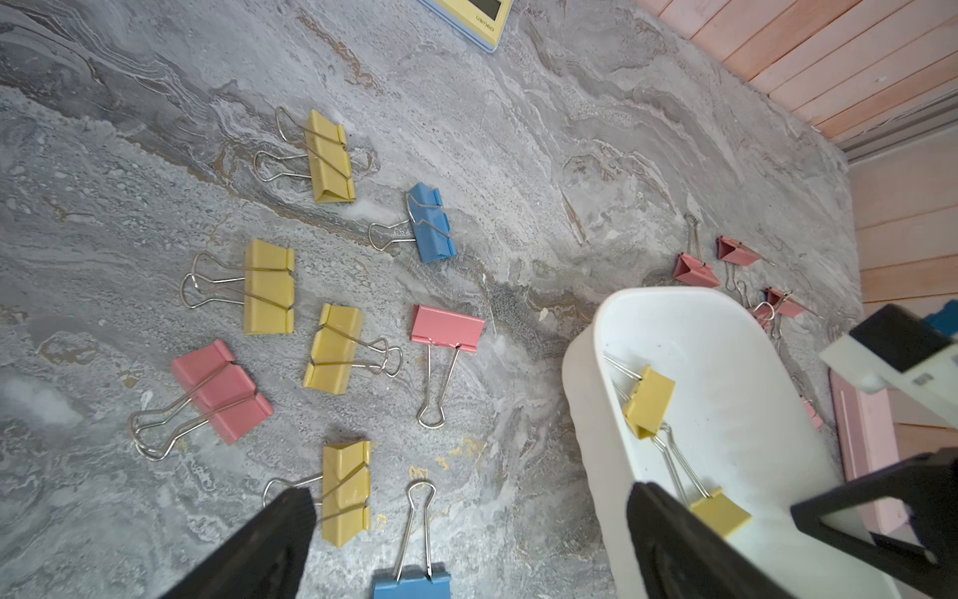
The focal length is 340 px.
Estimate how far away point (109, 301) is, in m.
0.178
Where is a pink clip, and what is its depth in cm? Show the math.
Position in the image: (231, 385)
Opposite edges: (193, 352), (251, 429)
Apparent span = √((251 - 193)² + (429 - 352)²) = 96 px
Physical span ≈ 4.9 cm
Depth = focal length × physical span / apparent span = 340 × 4.9 / 96 = 17.4 cm
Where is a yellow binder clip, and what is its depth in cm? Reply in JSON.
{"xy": [267, 292], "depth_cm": 19.6}
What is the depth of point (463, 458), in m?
0.245
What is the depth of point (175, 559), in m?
0.176
